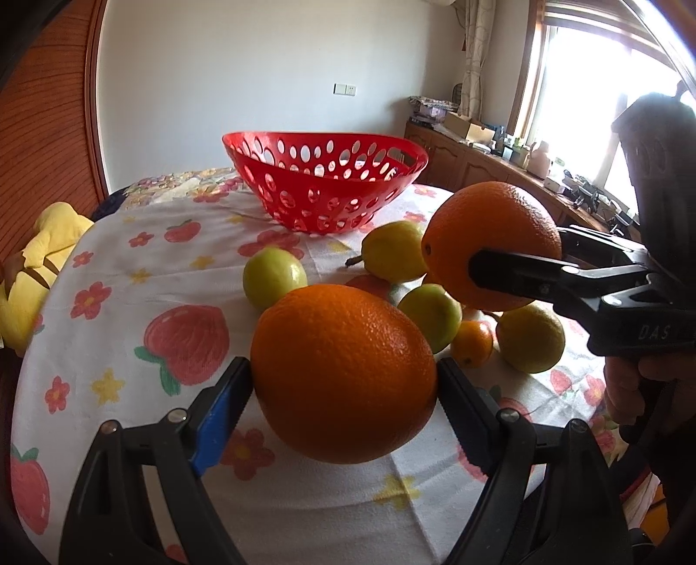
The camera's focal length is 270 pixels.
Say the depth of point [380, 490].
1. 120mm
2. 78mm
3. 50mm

1. 120mm

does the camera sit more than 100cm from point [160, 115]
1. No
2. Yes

2. Yes

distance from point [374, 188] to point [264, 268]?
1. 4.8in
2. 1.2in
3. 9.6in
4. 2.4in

1. 4.8in

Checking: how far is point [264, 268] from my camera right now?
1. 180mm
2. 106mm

1. 180mm

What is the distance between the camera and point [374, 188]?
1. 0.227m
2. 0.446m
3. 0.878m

1. 0.227m

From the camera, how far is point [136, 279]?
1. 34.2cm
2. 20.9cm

2. 20.9cm

